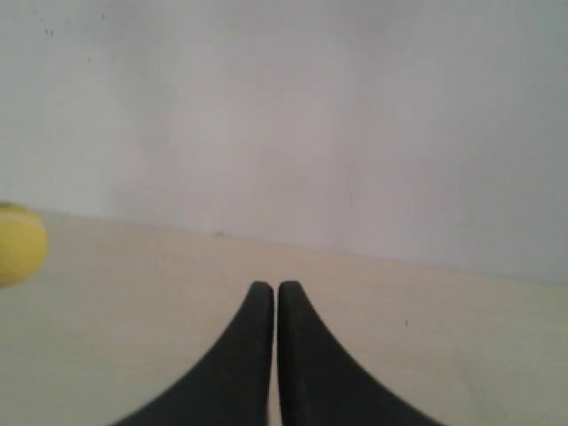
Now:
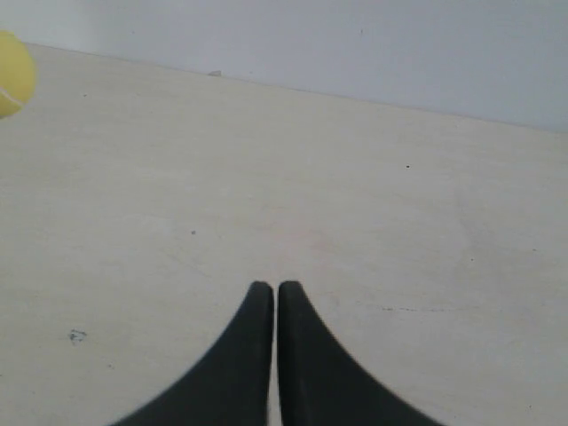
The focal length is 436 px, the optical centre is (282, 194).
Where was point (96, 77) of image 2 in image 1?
[113, 238]
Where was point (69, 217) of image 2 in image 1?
[78, 388]
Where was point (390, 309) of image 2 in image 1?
out of view
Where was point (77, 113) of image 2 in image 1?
[94, 275]
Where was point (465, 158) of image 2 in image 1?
[464, 311]
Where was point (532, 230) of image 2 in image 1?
[538, 389]
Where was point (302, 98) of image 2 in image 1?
[303, 252]
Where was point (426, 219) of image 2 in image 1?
[431, 380]
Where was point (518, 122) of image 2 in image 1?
[511, 272]
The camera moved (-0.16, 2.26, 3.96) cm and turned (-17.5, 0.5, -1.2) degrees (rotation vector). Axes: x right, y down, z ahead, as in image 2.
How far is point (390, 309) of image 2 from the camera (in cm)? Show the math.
Same point in image 1: out of view, so can't triangulate
Estimated depth ≈ 34.0 cm
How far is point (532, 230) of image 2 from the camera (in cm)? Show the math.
Same point in image 1: (538, 389)
Lens distortion: small
Without the rotation = (538, 389) rotated by (17.5, -0.5, 1.2) degrees = (510, 249)
Parallax in x = 510 − 532 = -22 px
Pixels from centre = 510 − 282 = 228 px
Depth = (focal length × move right − pixels from centre × move ahead) / parallax = (436 × (-0.16) − 228 × 3.96) / (-22) = (-69.76 − 902.88) / (-22) = -972.64 / (-22) = 44.2 cm
